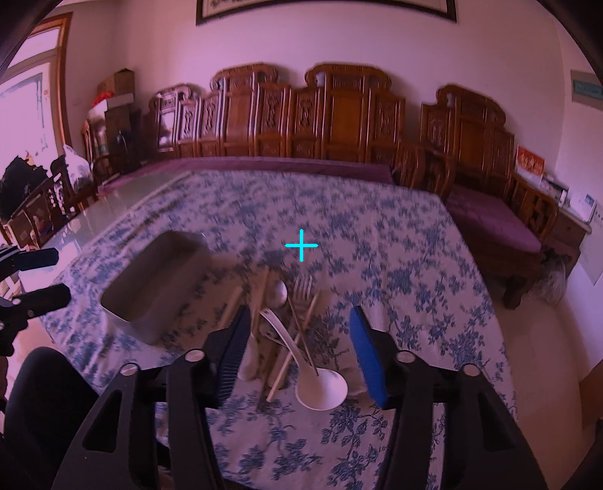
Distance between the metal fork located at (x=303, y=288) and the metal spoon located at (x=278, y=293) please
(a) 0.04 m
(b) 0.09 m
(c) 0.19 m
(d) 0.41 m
(a) 0.04 m
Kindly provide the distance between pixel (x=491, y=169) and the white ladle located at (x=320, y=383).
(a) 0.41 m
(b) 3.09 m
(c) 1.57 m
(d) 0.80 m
(c) 1.57 m
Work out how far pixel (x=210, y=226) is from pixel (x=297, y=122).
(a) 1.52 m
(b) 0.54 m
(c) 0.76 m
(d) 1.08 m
(d) 1.08 m
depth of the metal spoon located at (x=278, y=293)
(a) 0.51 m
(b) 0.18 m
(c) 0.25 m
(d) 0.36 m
(d) 0.36 m
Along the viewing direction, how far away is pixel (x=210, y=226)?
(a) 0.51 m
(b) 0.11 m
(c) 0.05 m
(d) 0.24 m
(a) 0.51 m
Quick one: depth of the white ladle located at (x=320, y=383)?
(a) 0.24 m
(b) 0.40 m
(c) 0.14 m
(a) 0.24 m
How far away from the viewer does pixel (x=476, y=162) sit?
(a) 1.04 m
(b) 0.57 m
(a) 1.04 m
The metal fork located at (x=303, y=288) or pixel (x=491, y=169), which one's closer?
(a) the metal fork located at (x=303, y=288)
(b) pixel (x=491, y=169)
(a) the metal fork located at (x=303, y=288)
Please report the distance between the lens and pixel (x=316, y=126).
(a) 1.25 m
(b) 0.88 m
(a) 1.25 m
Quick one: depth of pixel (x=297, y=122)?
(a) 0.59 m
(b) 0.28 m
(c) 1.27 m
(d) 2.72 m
(c) 1.27 m
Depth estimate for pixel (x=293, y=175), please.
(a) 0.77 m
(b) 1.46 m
(a) 0.77 m
